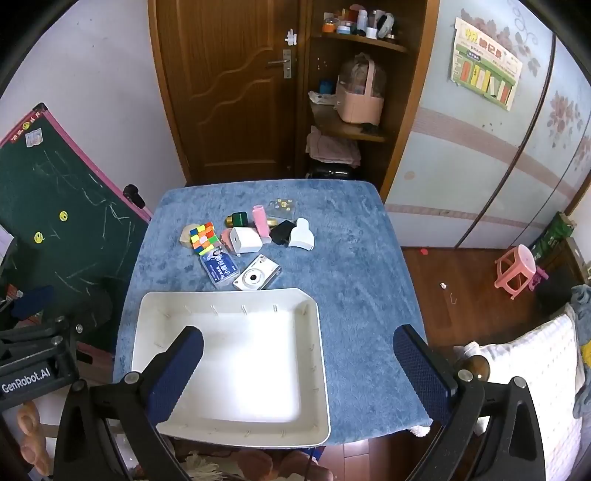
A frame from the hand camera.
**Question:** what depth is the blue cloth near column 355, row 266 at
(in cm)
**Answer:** It's roughly 48.9 cm from the lens.

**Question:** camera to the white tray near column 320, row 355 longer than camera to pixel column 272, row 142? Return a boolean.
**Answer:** False

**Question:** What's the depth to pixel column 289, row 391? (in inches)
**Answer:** Around 13.7 in.

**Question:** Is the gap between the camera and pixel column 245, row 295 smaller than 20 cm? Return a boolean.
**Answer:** False

